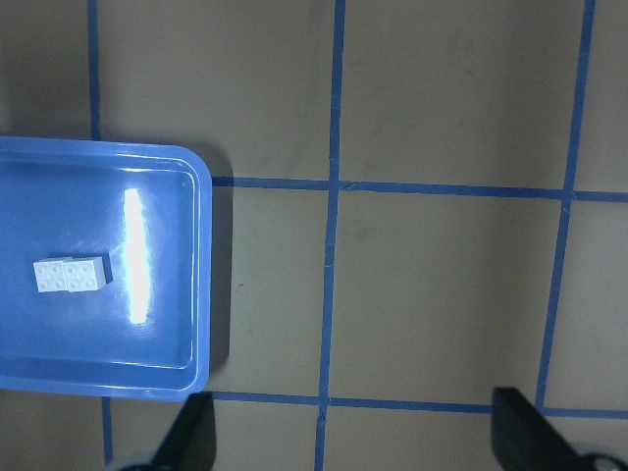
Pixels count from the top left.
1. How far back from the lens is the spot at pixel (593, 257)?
about 47.2 centimeters
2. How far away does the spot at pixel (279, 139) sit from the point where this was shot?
about 46.2 centimeters
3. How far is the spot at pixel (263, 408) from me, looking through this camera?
about 51.2 centimeters
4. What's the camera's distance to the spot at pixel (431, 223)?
about 47.1 centimeters
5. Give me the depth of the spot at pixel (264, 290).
about 48.9 centimeters
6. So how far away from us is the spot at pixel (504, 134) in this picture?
about 45.4 centimeters
